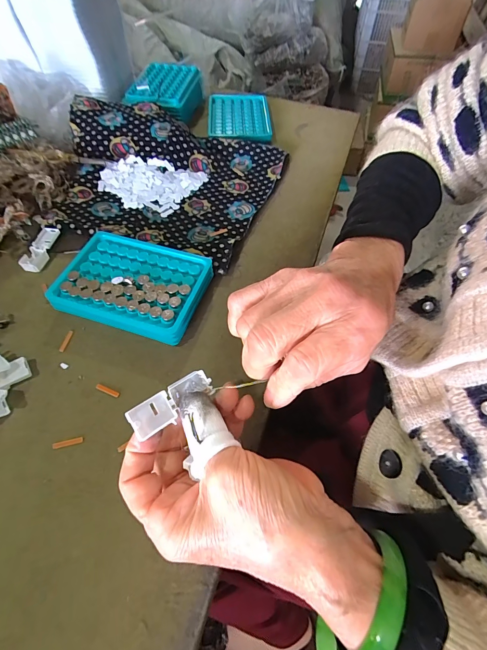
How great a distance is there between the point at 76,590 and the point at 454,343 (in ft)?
0.890

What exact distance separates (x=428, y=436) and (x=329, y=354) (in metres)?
0.109

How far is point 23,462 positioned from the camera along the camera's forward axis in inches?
9.65

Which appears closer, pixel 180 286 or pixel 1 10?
pixel 180 286

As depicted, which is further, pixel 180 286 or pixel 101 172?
pixel 101 172

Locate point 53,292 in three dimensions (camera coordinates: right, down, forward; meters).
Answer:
(-0.177, -0.030, 0.304)

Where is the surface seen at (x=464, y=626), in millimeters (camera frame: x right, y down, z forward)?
(116, 158, 171)

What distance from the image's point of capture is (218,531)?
161mm

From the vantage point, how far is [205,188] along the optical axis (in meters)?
0.431

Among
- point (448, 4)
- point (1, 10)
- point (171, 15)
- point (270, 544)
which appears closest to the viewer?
point (270, 544)

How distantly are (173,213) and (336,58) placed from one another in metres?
1.823

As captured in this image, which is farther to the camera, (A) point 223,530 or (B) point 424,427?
(B) point 424,427

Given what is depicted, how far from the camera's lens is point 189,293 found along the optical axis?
307 millimetres

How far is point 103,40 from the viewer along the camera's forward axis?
0.503 meters

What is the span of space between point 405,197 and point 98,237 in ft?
0.976

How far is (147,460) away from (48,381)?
14.4cm

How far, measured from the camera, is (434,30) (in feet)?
4.112

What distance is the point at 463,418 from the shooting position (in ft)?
0.597

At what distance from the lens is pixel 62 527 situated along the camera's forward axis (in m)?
0.222

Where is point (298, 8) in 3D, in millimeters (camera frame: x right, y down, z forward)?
(220, -1265, 1306)

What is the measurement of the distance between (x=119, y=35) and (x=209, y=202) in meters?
0.356

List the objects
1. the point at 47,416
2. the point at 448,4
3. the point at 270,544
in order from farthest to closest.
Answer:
the point at 448,4, the point at 47,416, the point at 270,544

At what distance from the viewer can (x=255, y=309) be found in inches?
7.61
